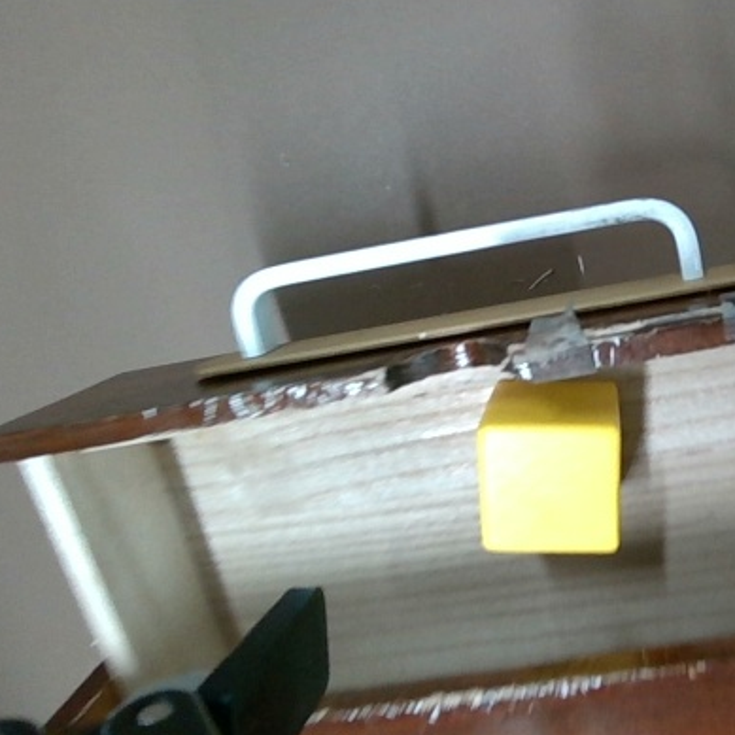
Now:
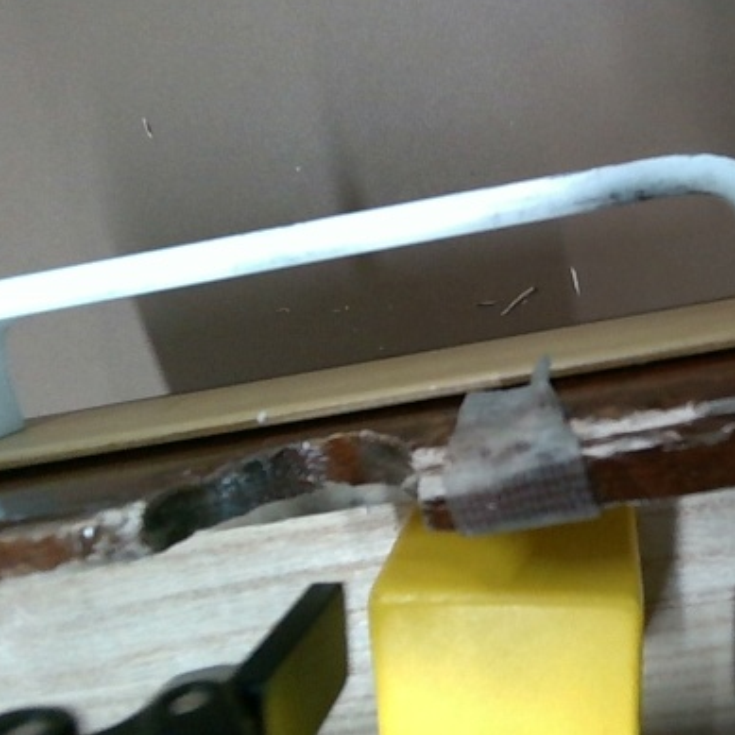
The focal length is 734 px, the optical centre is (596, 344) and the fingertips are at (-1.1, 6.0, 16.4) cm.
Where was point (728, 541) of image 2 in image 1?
[674, 419]
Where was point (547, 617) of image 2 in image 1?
[571, 436]
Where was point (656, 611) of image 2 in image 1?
[632, 463]
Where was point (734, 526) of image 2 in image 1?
[678, 410]
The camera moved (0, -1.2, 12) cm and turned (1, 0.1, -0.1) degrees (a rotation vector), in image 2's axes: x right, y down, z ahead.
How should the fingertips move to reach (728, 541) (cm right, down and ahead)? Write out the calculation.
Match in image 1: (674, 419)
Lens distortion: small
With the camera's turn undone = (674, 419) rotated by (-1, -0.1, 0.1) degrees = (673, 432)
Parallax in y = 432 - 541 = -109 px
Pixels from centre = 432 - 344 = 88 px
Depth = (focal length * move down - pixels from centre * move ahead) / parallax = (734 * (-1.2) - 88 * 12) / (-109) = (-880.8 - 1056) / (-109) = -1936.8 / (-109) = 17.8 cm
Right of the camera = (x - centre x) * depth / focal length = (728 - 596) * 17.8 / 734 = 3.2 cm
Down from the camera = (y - centre y) * depth / focal length = (541 - 344) * 17.8 / 734 = 4.8 cm
Offset = (right, down, depth) - fingertips = (3.2, 4.8, 17.8) - (-1.1, 6.0, 16.4) = (4.3, -1.2, 1.4) cm
Is that point where the fingertips would close? no
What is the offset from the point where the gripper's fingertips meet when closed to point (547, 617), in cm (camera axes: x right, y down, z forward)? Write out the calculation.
Match in image 1: (571, 436)
Lens distortion: small
With the camera's turn undone = (571, 436) rotated by (-1, -0.1, 0.1) degrees = (569, 449)
Parallax in y = 449 - 617 = -168 px
Pixels from centre = 449 - 344 = 105 px
Depth = (focal length * move down - pixels from centre * move ahead) / parallax = (734 * (-1.2) - 105 * 12) / (-168) = (-880.8 - 1260) / (-168) = -2140.8 / (-168) = 12.7 cm
Right of the camera = (x - centre x) * depth / focal length = (547 - 596) * 12.7 / 734 = -0.8 cm
Down from the camera = (y - centre y) * depth / focal length = (617 - 344) * 12.7 / 734 = 4.7 cm
Offset = (right, down, depth) - fingertips = (-0.8, 4.7, 12.7) - (-1.1, 6.0, 16.4) = (0.3, -1.3, -3.7) cm
Is that point where the fingertips would close? maybe
